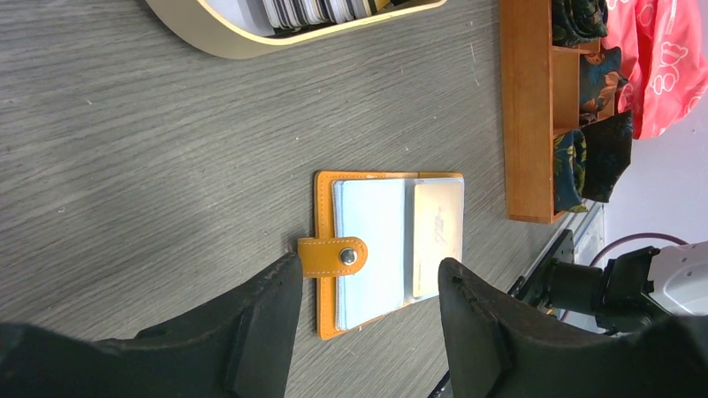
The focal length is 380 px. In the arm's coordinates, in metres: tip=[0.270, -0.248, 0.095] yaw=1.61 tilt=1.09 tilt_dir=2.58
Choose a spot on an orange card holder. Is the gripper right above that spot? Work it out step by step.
Orange card holder: pixel (326, 254)
Going straight down, the gripper lands at: (260, 243)
Gap right in the image: about 0.028 m
Gap up in the image: about -0.007 m
Image right, in the arm's axes = (cos(yaw), sin(yaw)) = (cos(1.61), sin(1.61)) = (-0.039, 0.999)
Image up, in the arm's axes = (-sin(yaw), cos(yaw)) = (-0.999, -0.039)
Move = gap right * image right + gap up * image up = 0.028 * (-0.039, 0.999) + (-0.007) * (-0.999, -0.039) = (0.006, 0.028) m
Target = tip + move = (0.270, -0.248) + (0.006, 0.028) = (0.276, -0.220) m
Distance to move = sqrt(0.006^2 + 0.028^2) = 0.029 m
Lined up (within 0.02 m)? 0.029 >= 0.02, so no
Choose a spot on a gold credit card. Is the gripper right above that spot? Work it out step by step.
Gold credit card: pixel (438, 192)
Going straight down, the gripper lands at: (260, 243)
Gap right in the image: about 0.142 m
Gap up in the image: about 0.027 m
Image right, in the arm's axes = (cos(yaw), sin(yaw)) = (cos(1.61), sin(1.61)) = (-0.039, 0.999)
Image up, in the arm's axes = (-sin(yaw), cos(yaw)) = (-0.999, -0.039)
Move = gap right * image right + gap up * image up = 0.142 * (-0.039, 0.999) + 0.027 * (-0.999, -0.039) = (-0.033, 0.141) m
Target = tip + move = (0.270, -0.248) + (-0.033, 0.141) = (0.237, -0.107) m
Distance to move = sqrt((-0.033)^2 + 0.141^2) = 0.145 m
Lined up (within 0.02 m)? 0.145 >= 0.02, so no
